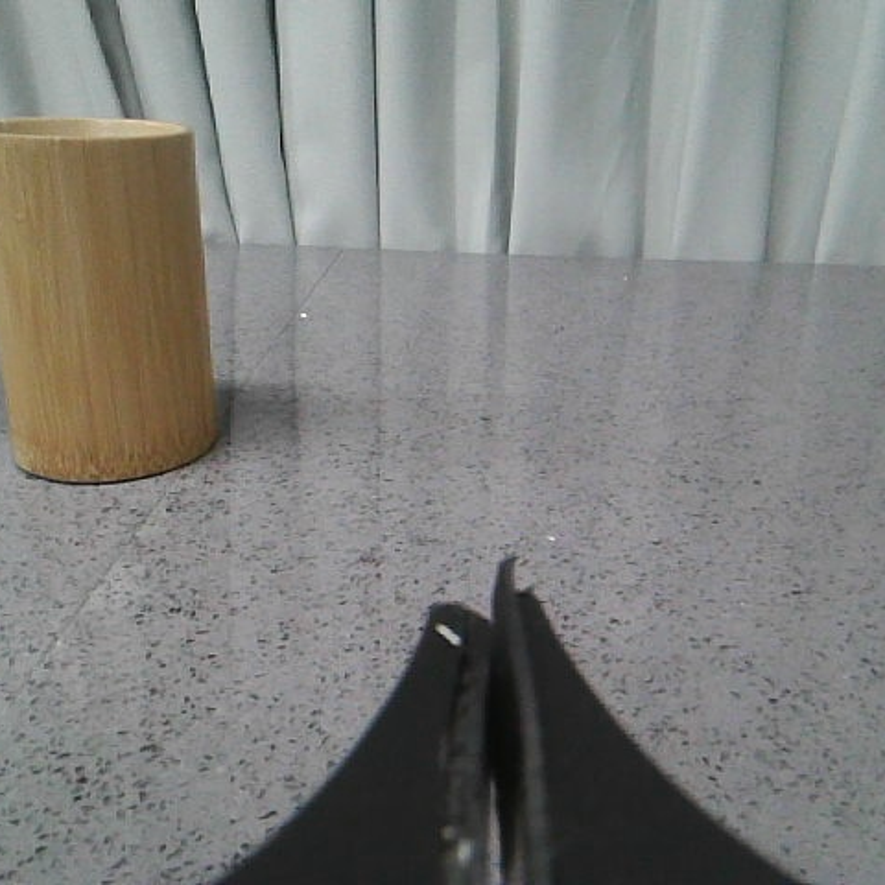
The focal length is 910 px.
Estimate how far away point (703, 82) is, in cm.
67.6
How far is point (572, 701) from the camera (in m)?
0.087
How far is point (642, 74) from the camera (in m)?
0.703
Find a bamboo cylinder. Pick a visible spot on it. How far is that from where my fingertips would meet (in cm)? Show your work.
Where the fingertips would meet: at (493, 670), depth ≈ 11.7 cm
Bamboo cylinder: at (83, 203), depth ≈ 31.7 cm
Forward = object depth − fingertip depth = 31.7 − 11.7 = 20.0 cm
Right of the fingertips ≈ -13.7 cm
Down from the fingertips ≈ -10.7 cm
Distance = √(forward² + right² + down²) = √(20.0² + (-13.7)² + (-10.7)²) = 26.5 cm
